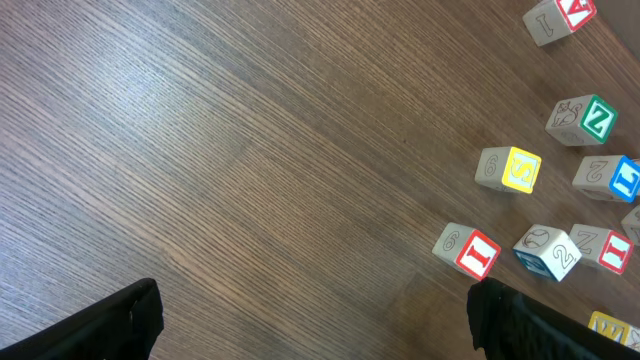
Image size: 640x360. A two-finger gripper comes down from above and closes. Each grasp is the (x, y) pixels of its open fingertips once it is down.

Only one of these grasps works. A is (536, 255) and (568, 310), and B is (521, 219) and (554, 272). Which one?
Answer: B

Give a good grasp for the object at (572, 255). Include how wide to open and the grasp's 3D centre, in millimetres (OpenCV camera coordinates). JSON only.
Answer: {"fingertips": [[506, 278], [566, 225]], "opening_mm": 75, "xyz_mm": [186, 61, 277]}

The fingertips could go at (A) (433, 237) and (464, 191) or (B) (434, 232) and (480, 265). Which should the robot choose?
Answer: B

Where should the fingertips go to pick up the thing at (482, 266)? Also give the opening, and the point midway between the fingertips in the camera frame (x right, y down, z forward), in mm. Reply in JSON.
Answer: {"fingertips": [[437, 268], [470, 223]], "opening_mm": 45, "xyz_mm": [106, 52, 258]}

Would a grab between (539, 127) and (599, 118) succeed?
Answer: Yes

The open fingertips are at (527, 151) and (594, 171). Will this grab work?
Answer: No

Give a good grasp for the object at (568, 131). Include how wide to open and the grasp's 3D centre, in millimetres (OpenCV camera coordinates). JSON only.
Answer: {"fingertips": [[562, 83], [575, 162]], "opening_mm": 70, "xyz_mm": [216, -50, 280]}

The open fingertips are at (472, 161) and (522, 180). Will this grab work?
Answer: Yes

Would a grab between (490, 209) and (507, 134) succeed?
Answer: Yes

